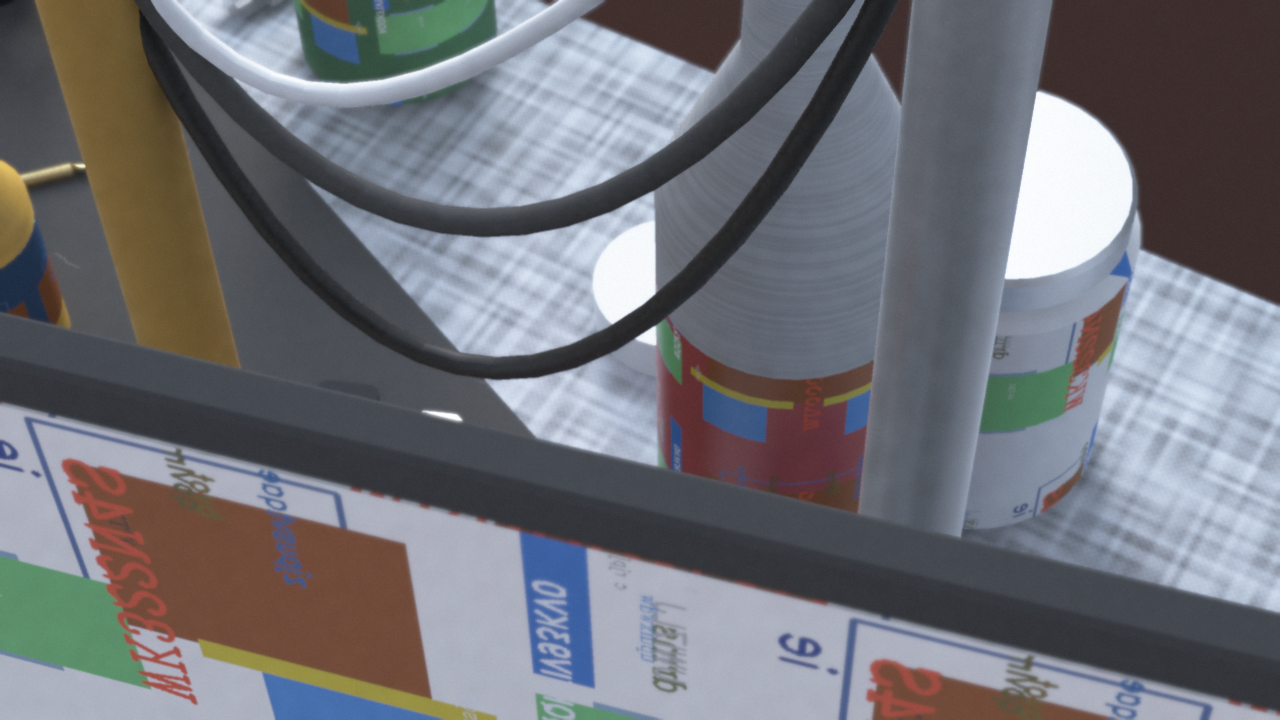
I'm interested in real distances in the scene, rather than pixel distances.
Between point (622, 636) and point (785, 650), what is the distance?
2.2 cm

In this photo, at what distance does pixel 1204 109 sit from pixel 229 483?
0.94 meters

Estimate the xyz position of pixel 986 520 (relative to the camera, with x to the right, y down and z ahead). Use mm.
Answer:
(114, 53, 778)

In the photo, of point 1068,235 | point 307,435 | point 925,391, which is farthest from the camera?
point 1068,235

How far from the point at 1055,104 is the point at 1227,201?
500 millimetres

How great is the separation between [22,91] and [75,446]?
648mm

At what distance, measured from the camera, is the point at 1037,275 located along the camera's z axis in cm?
68.7

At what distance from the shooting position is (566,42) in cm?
93.0

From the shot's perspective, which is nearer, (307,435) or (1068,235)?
(307,435)

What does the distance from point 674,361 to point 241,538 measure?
36.2 centimetres

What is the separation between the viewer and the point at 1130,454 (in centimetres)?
80.6

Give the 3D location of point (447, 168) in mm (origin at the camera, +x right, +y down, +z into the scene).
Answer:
(-73, -72, 890)

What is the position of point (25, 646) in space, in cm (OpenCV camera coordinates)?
(-9.2, 4.3, 35.3)

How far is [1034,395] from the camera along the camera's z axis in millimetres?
725

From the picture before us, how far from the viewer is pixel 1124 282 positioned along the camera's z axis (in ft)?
2.33

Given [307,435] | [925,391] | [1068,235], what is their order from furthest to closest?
[1068,235] > [925,391] > [307,435]

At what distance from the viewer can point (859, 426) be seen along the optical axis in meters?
0.67

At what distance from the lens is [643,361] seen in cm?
82.4

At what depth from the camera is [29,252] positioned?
31.27 inches

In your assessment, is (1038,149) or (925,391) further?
(1038,149)

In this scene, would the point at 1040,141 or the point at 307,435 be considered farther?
the point at 1040,141

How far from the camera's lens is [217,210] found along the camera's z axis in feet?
2.88

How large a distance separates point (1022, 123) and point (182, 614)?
206 millimetres
